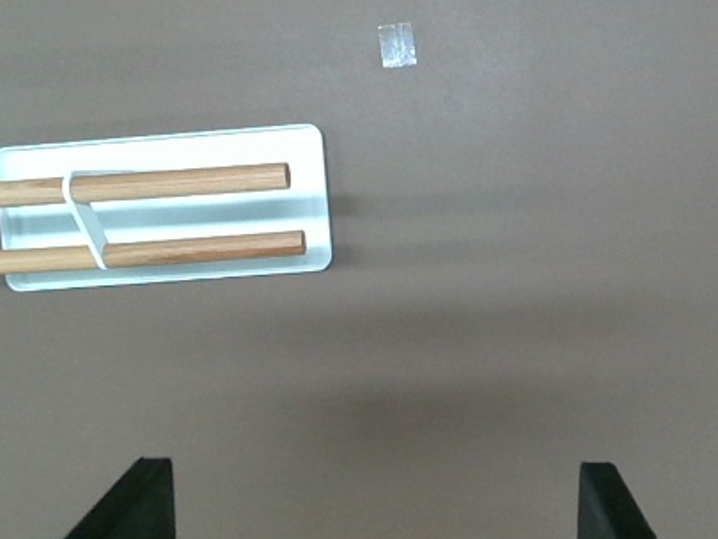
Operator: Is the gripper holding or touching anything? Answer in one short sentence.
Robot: No, the gripper isn't holding or touching anything that can be seen.
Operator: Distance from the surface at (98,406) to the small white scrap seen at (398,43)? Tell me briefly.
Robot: About 34.8 cm apart.
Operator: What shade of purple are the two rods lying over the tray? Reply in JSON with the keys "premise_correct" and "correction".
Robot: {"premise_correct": false, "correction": "The two rods are not purple; they are a light brown wood colour."}
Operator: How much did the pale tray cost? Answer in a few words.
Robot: Can't tell from the photo.
